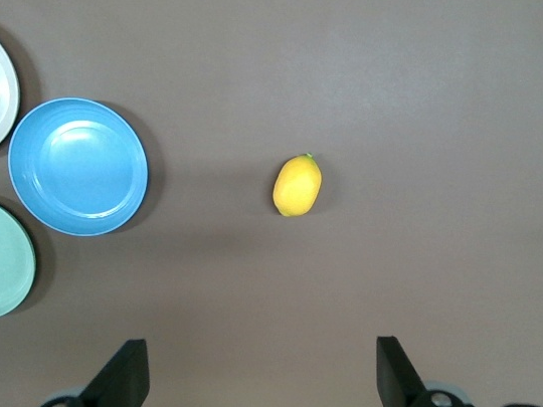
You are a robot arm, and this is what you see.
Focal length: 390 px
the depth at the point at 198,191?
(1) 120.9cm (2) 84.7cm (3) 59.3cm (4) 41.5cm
(3)
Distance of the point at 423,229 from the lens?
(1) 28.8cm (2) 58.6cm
(2)
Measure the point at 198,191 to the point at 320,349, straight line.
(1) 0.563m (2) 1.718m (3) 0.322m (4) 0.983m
(3)
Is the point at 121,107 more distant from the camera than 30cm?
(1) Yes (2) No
(1)
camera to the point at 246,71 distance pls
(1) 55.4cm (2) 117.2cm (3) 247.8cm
(1)
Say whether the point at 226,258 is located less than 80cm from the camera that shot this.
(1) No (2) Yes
(2)
